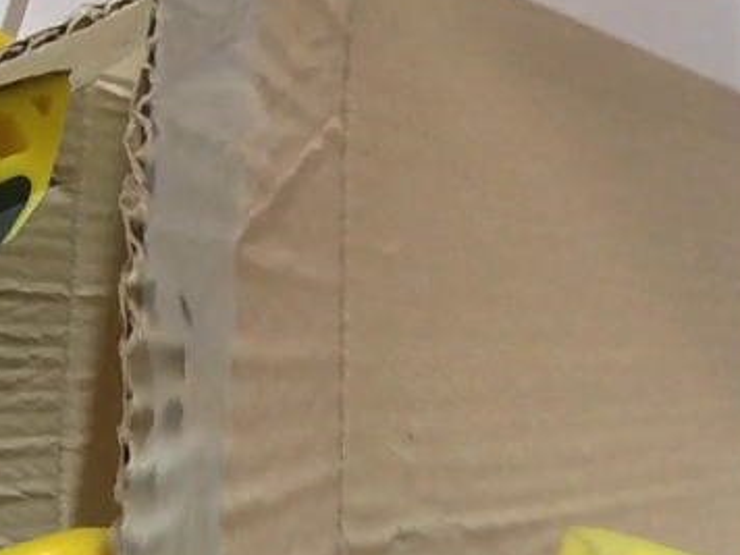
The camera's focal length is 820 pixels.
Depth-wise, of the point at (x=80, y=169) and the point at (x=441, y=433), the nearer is the point at (x=441, y=433).
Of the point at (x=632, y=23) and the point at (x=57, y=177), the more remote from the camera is the point at (x=632, y=23).
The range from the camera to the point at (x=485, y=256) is 161 mm.
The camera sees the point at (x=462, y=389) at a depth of 152 mm.
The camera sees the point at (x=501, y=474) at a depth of 156 mm.
